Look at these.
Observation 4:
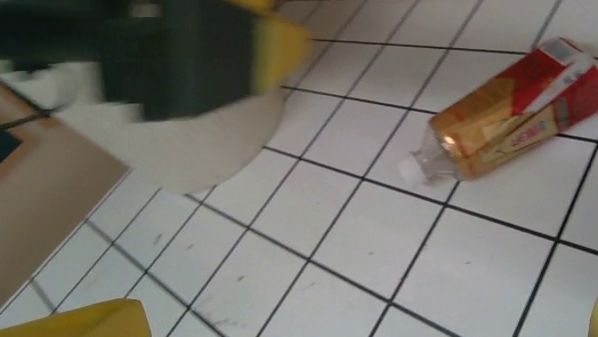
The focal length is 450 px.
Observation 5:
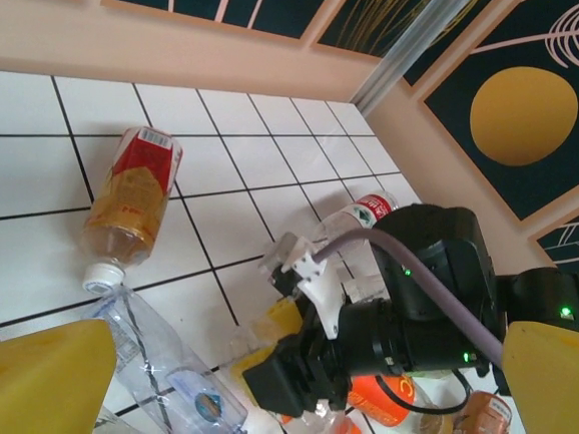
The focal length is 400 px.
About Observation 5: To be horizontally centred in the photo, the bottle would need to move right.
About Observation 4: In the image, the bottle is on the right.
